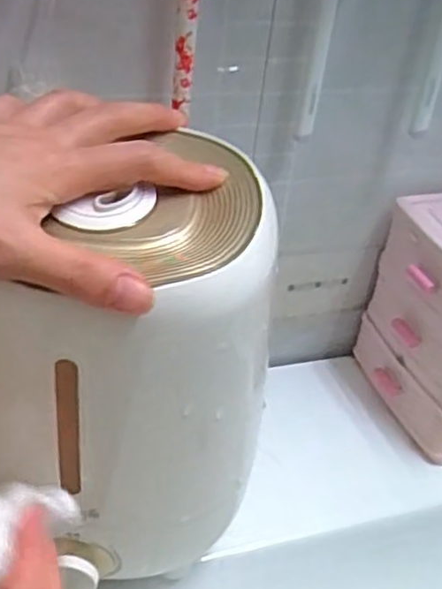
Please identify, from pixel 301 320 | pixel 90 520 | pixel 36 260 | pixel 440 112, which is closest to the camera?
pixel 36 260

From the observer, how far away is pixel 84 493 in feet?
1.10

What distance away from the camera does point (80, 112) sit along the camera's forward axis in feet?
1.07

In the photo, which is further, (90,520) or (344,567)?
(344,567)

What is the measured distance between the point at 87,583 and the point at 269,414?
227mm

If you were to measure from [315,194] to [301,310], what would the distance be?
10.6cm

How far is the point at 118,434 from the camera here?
315mm

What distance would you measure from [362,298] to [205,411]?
30.7 cm

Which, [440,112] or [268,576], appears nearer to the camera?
[268,576]

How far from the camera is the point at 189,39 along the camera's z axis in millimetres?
395

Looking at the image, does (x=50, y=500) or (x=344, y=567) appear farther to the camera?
(x=344, y=567)

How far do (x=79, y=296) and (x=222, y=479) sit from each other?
0.13 meters

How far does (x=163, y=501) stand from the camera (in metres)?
0.35

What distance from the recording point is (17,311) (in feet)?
0.94

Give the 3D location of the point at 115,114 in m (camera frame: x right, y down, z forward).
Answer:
(-0.049, -0.084, 0.331)

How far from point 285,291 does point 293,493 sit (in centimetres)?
15.7

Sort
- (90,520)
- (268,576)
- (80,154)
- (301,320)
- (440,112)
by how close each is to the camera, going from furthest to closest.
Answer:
(301,320) > (440,112) > (268,576) > (90,520) > (80,154)

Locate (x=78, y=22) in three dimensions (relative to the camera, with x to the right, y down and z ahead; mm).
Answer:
(-78, -148, 388)

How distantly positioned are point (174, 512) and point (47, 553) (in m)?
0.07

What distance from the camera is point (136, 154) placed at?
0.31m

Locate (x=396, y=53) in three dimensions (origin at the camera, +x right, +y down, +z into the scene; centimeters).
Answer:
(11.5, -15.8, 46.8)

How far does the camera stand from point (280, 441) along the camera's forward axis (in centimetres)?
53.1

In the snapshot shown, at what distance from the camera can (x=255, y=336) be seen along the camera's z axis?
0.31 meters
